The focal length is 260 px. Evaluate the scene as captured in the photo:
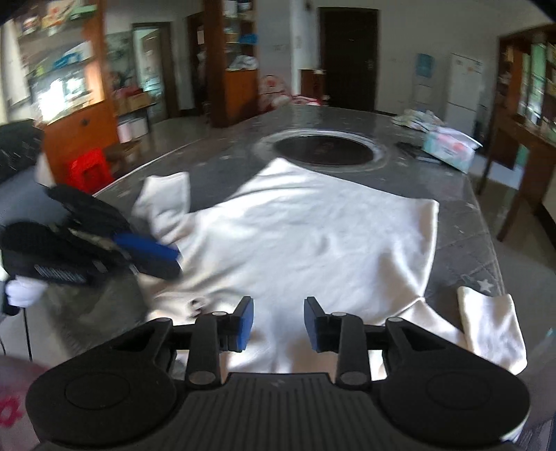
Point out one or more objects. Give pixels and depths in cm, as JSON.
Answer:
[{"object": "cream garment", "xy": [312, 236], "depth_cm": 29.4}, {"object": "table", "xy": [222, 173], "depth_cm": 45.9}]

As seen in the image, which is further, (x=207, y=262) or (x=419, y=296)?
(x=207, y=262)

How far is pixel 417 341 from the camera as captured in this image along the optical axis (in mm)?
69

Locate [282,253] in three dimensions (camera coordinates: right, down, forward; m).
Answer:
(0.005, 0.014, 0.273)

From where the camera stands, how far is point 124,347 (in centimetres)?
6.3

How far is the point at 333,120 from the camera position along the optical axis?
0.808m

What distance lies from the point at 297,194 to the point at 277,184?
4.4 centimetres

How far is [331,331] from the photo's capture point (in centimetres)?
9.3

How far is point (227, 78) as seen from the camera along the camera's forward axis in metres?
2.930

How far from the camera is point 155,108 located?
13.548ft

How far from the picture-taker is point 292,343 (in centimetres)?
18.8

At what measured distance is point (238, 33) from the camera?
283.1cm

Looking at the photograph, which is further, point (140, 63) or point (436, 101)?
point (140, 63)

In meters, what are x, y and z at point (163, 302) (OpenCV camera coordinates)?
(-0.103, 0.057, 0.212)

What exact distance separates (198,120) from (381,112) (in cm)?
312.2

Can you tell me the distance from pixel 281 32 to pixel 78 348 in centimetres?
414.3

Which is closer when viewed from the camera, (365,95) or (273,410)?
(273,410)

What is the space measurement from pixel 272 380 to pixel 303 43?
173.29 inches
